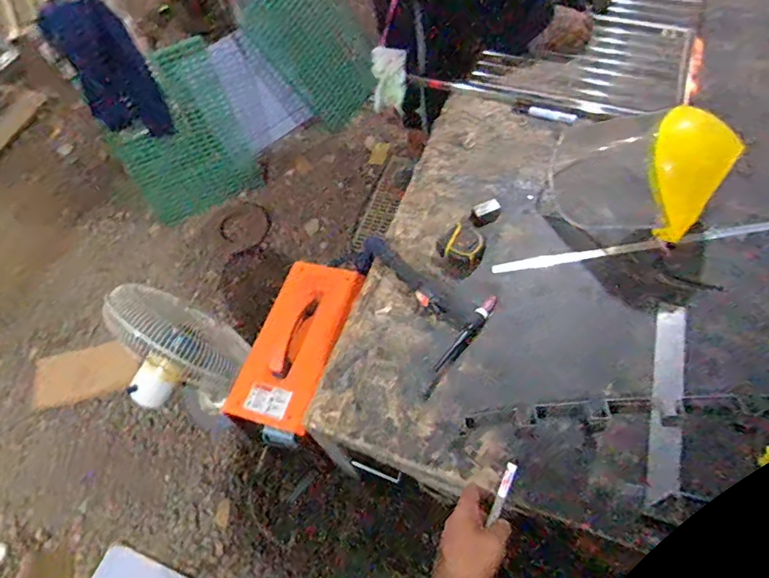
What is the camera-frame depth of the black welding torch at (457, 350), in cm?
83.1
